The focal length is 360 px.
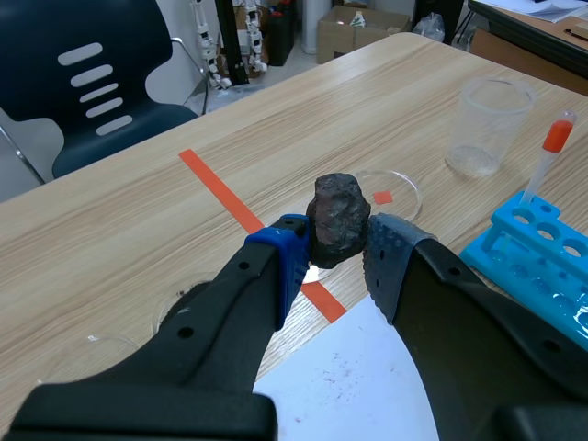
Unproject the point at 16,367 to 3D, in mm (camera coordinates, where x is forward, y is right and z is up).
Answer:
(305, -239, -120)

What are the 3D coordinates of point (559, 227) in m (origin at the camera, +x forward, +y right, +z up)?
(0.289, 0.212, 0.000)

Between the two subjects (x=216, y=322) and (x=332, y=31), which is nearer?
(x=216, y=322)

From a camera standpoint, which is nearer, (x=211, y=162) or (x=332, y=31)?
(x=211, y=162)

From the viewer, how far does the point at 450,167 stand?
448 millimetres

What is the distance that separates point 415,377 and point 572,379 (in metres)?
0.250

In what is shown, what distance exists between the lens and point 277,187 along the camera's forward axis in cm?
43.7

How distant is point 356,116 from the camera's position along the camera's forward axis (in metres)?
0.528

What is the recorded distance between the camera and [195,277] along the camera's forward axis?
0.358 meters

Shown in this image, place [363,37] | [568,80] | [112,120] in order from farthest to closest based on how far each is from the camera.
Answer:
1. [363,37]
2. [112,120]
3. [568,80]

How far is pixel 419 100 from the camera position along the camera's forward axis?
1.801 feet

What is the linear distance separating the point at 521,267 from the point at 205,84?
6.215 feet

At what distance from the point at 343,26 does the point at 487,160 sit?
6.006 ft

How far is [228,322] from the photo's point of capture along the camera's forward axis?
8.3cm

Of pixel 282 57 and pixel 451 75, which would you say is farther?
pixel 282 57

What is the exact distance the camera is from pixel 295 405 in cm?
27.8

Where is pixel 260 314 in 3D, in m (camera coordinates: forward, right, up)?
(0.106, -0.011, -0.026)

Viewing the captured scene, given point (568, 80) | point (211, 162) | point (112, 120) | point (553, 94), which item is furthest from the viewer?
point (112, 120)

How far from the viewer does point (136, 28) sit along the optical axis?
89.8cm

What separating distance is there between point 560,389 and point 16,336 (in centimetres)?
40.5

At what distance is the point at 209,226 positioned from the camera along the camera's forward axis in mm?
401

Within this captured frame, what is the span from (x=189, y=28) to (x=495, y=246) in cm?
182.6

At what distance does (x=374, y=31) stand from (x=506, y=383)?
6.970 feet
